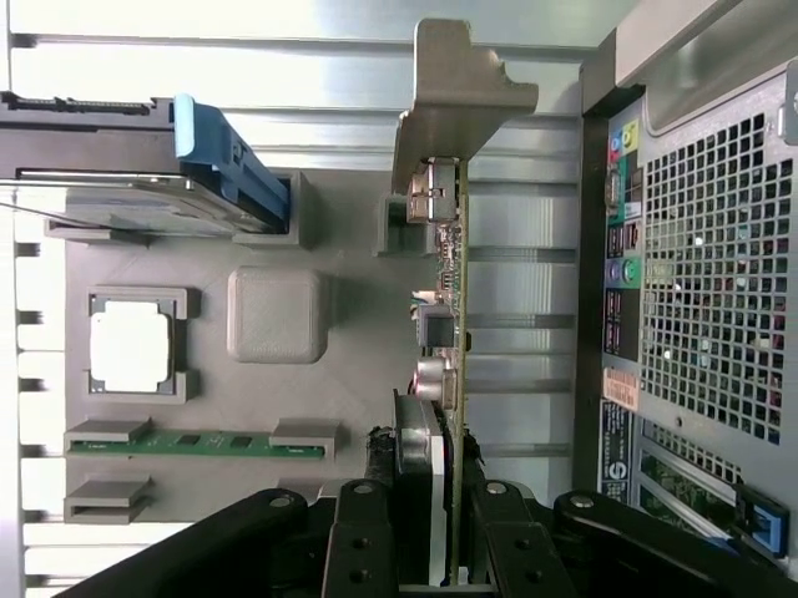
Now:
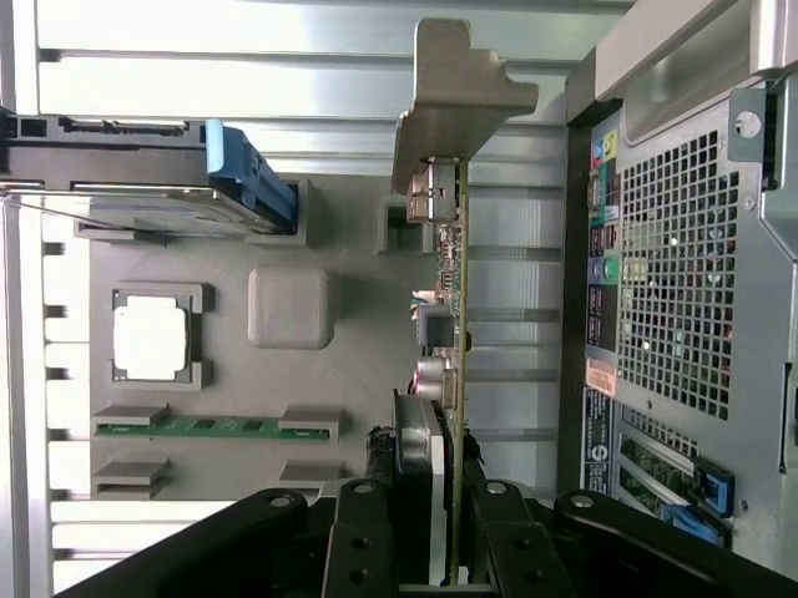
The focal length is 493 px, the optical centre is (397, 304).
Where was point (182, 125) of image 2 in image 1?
[149, 103]
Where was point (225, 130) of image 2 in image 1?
[196, 107]
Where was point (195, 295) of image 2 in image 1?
[179, 300]
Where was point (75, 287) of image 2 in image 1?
[50, 291]
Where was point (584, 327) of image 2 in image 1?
[600, 334]
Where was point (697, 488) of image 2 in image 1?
[741, 520]
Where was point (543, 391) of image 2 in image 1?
[555, 403]
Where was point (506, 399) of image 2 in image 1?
[515, 411]
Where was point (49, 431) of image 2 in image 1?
[21, 447]
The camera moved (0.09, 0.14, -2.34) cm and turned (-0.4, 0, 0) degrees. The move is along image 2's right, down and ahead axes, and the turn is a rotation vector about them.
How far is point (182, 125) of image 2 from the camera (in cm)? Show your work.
Match in image 1: (149, 103)
Lens distortion: small
With the camera's turn undone = (149, 103) rotated by (0.4, 0, 0) degrees = (148, 99)
Parallax in x = 148 − 182 = -34 px
Pixels from centre = 148 − 397 = -249 px
Depth = (focal length × move right − pixels from centre × move ahead) / parallax = (493 × 0.09 − (-249) × (-2.34)) / (-34) = (44.37 − 582.66) / (-34) = -538.29 / (-34) = 15.8 cm
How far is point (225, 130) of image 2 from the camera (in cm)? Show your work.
Match in image 1: (196, 107)
Lens distortion: small
With the camera's turn undone = (196, 107) rotated by (0.4, 0, 0) degrees = (195, 103)
Parallax in x = 195 − 225 = -30 px
Pixels from centre = 195 − 397 = -202 px
Depth = (focal length × move right − pixels from centre × move ahead) / parallax = (493 × 0.09 − (-202) × (-2.34)) / (-30) = (44.37 − 472.68) / (-30) = -428.31 / (-30) = 14.3 cm
